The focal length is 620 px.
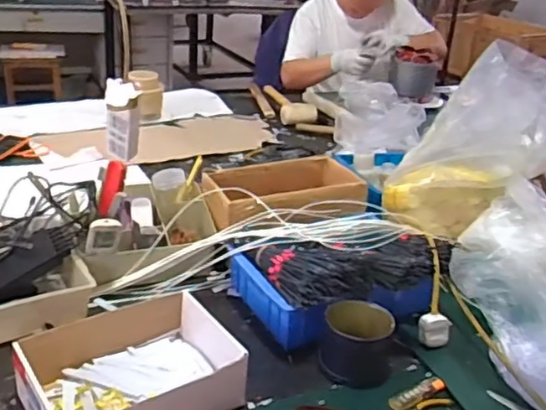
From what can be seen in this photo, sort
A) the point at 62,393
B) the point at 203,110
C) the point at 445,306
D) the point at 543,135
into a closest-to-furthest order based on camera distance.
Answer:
the point at 62,393 < the point at 445,306 < the point at 543,135 < the point at 203,110

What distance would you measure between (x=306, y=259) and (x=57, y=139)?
872mm

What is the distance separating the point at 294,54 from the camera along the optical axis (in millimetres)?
2438

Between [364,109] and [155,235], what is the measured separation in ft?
3.247

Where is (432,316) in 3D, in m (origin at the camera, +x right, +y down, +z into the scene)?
(0.239, 0.166, 0.932)

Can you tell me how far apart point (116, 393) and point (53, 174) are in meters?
0.778

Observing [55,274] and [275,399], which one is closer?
[275,399]

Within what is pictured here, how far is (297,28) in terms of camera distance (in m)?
2.423

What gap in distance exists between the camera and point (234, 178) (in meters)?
1.146

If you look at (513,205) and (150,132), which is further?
(150,132)

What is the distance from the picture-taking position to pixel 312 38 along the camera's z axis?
240.4cm

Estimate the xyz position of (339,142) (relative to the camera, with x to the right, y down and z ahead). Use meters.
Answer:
(0.176, -0.167, 1.642)

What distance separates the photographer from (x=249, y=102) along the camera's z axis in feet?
6.882

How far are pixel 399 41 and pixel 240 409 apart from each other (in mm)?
1866

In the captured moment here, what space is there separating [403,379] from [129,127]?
0.645 m

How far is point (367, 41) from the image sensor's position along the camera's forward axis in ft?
7.517

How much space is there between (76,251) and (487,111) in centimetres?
74.8

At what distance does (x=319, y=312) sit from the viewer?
87.1cm

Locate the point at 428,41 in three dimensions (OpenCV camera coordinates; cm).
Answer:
(58.9, -62.1, 234.9)

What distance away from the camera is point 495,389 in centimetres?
87.7

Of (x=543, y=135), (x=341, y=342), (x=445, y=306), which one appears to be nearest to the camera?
(x=341, y=342)

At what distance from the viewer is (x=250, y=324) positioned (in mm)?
955

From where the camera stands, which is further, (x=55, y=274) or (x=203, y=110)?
(x=203, y=110)
